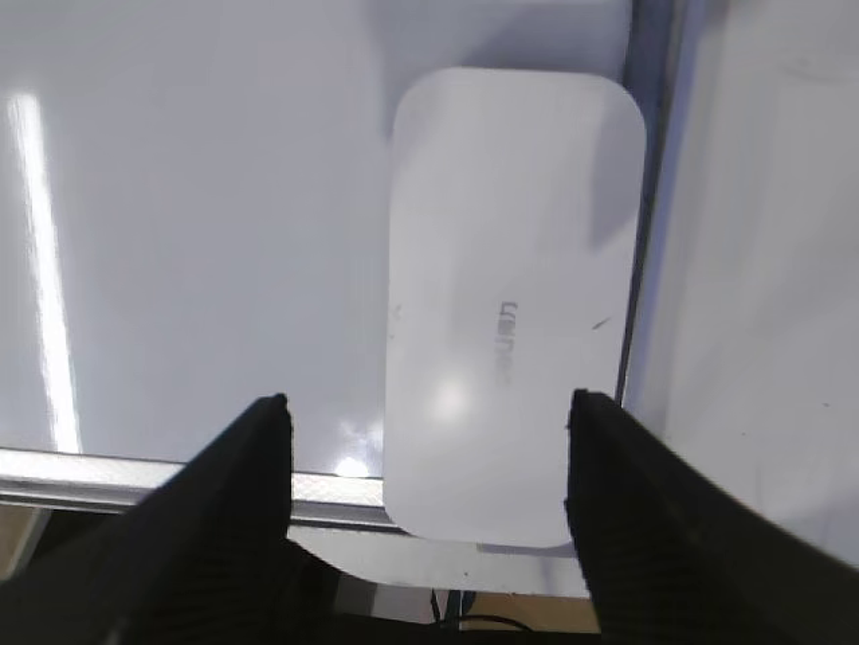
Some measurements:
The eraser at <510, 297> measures 0.060 metres across.
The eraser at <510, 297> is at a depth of 0.168 metres.
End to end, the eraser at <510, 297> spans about 0.132 metres.
